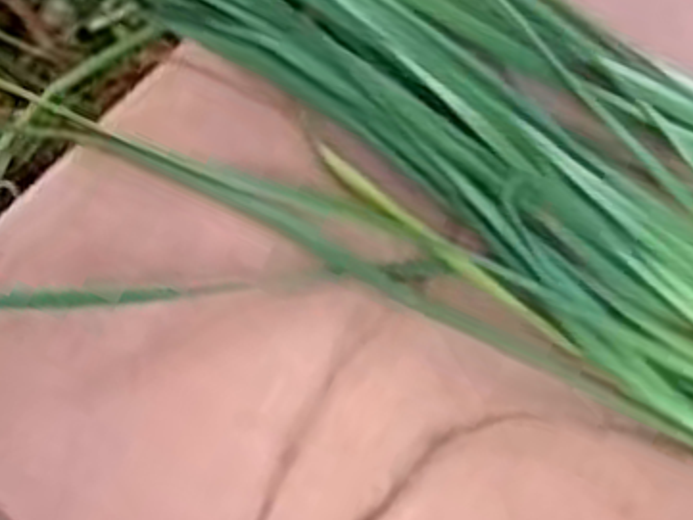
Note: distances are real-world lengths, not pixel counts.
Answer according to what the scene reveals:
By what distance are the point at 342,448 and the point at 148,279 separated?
0.357 feet

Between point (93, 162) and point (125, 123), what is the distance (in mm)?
22

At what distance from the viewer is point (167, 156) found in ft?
1.929

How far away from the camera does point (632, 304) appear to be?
53.4 cm

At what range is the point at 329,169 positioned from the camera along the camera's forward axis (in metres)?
0.579

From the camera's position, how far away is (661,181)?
56.4 centimetres

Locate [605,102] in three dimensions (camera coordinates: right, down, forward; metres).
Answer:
(0.109, -0.066, 0.581)

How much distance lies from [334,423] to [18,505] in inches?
4.60

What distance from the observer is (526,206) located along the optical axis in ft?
1.814

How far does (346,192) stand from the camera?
22.63 inches

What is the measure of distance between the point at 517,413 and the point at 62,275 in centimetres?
19.0

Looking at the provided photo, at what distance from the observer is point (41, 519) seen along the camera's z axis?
1.694ft

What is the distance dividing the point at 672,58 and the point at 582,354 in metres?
0.158

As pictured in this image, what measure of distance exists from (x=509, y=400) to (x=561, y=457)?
0.098 feet

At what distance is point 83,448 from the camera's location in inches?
20.93

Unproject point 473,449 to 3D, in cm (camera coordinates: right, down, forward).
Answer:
(4.8, 7.1, 52.9)

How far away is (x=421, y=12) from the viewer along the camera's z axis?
609 millimetres

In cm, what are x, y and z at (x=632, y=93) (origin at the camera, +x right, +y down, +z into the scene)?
(12.1, -7.1, 58.6)
